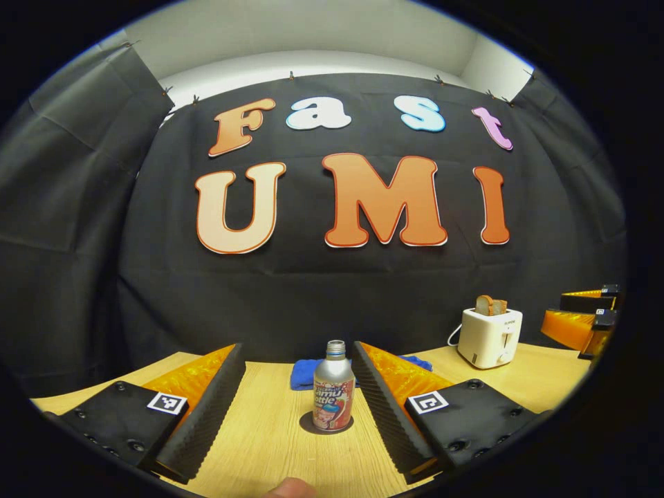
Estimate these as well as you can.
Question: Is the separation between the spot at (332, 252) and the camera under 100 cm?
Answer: yes

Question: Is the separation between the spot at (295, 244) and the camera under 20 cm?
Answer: no

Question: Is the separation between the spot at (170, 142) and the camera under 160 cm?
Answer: yes

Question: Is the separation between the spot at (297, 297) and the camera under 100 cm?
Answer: yes

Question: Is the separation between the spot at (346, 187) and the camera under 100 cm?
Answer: yes

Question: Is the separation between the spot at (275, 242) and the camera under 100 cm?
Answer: yes

